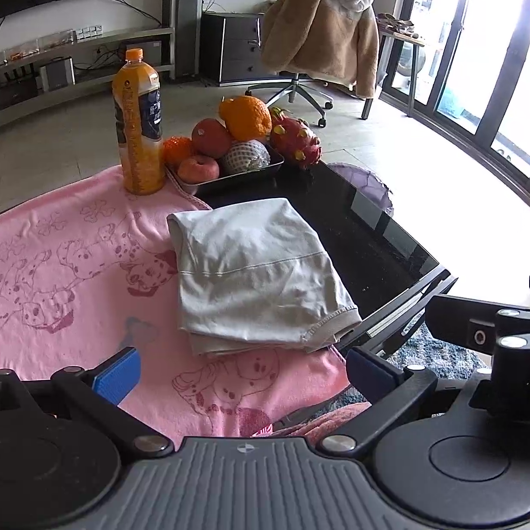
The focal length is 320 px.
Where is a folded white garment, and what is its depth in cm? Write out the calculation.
Pixel: (253, 276)
Edges: (178, 287), (335, 270)
Apparent span = sqrt((335 - 178)^2 + (287 - 270)^2) = 158 px
Physical span: about 22.0 cm
Depth = focal length * physical span / apparent span = 320 * 22.0 / 158 = 44.6 cm
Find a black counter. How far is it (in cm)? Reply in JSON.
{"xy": [365, 246], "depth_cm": 58.9}
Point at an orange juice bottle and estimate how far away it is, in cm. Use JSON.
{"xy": [139, 125], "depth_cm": 51.6}
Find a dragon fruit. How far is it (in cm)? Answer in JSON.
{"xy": [296, 140], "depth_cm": 67.9}
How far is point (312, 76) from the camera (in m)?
1.494
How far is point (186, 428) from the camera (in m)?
0.346
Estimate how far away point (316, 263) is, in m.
0.452
